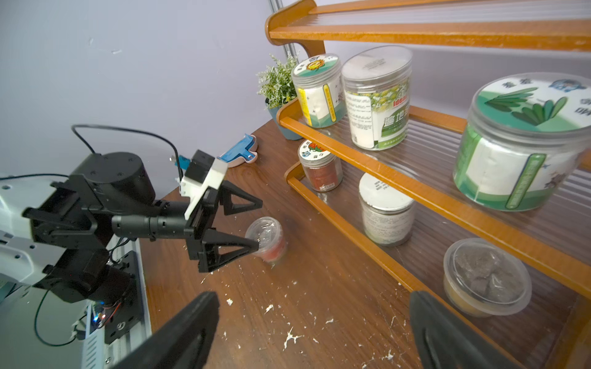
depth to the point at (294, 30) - 29 cm
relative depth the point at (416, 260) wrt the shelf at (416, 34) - 17 cm
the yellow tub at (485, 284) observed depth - 23 cm
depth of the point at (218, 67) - 64 cm
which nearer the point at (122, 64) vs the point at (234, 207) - the point at (234, 207)
